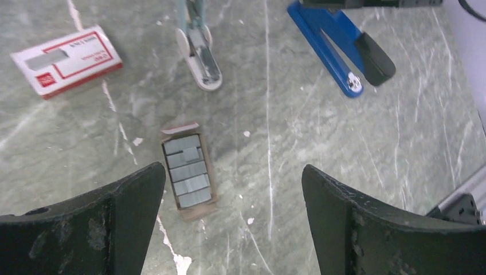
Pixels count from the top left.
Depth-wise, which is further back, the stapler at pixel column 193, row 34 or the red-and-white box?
stapler
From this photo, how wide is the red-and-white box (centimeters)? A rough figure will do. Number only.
4
